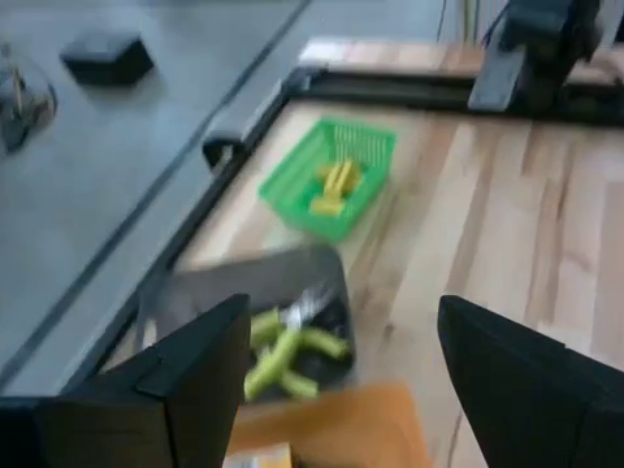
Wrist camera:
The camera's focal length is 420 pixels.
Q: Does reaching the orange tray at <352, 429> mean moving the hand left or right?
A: Right, no doubt.
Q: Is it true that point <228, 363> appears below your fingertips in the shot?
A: Yes.
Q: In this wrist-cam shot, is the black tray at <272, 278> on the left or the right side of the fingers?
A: From what I can see, left.
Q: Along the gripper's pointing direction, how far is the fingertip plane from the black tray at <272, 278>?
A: That'd be 29 cm.
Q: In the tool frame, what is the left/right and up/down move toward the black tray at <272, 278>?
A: It's 5 cm to the left and 13 cm down in the gripper's frame.
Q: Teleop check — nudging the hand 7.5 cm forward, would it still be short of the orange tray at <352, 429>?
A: Yes.
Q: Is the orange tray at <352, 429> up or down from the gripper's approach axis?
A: It's down in the gripper's frame.
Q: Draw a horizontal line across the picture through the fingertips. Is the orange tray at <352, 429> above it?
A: No.
